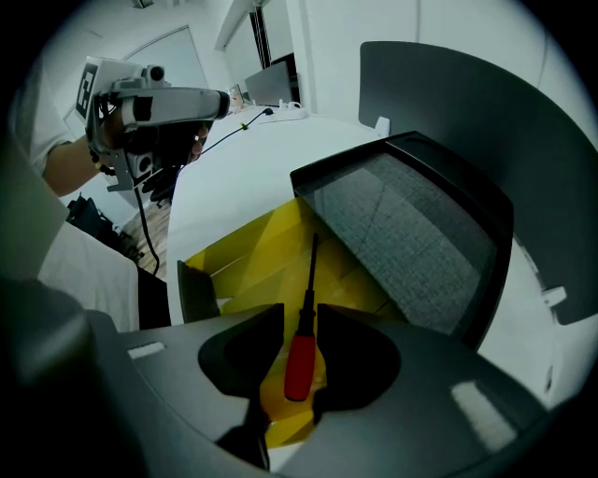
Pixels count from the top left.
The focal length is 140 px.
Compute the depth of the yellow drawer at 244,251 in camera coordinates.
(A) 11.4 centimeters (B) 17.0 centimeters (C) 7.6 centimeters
(B)
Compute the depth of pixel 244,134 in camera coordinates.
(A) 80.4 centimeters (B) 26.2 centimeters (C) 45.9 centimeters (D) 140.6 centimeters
(C)
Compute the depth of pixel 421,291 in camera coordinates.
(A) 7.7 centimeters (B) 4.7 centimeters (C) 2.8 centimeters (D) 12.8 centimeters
(A)
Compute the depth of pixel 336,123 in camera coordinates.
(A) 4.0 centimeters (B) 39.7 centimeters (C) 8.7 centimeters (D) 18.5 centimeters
(B)
